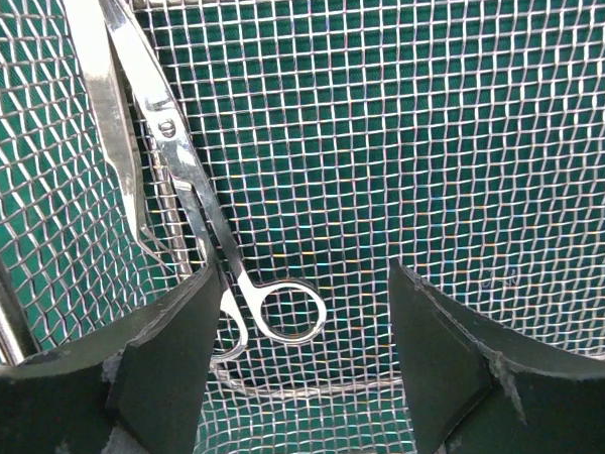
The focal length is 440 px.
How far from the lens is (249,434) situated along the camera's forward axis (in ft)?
0.645

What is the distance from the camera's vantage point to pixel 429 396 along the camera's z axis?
99 mm

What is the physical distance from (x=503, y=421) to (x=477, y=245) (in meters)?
0.109

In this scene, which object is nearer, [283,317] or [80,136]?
[80,136]

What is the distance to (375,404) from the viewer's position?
19.3cm

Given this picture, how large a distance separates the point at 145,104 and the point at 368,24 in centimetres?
7.1

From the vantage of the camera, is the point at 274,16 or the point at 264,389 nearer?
the point at 274,16

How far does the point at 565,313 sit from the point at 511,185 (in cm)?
6.6

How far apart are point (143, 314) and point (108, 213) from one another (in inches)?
2.49

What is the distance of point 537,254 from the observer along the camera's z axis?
6.54 inches

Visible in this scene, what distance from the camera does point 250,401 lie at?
0.189m

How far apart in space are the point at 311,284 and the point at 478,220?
66 mm

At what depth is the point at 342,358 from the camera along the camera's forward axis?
181mm

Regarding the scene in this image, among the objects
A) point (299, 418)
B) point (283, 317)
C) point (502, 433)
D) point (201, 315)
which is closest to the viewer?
point (502, 433)

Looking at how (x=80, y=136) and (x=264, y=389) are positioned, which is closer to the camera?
(x=80, y=136)

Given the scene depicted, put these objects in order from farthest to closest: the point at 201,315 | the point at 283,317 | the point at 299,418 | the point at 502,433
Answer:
1. the point at 299,418
2. the point at 283,317
3. the point at 201,315
4. the point at 502,433

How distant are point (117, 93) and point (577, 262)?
0.576 feet

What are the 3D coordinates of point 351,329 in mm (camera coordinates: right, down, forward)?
(20, 41, 175)

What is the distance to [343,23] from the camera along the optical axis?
0.129 meters

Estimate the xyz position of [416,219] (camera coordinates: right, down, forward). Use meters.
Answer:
(0.041, -0.003, 0.157)

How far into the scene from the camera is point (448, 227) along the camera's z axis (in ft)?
0.522

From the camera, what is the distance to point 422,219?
157 mm

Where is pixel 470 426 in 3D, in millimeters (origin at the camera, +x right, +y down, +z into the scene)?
(29, 34, 74)
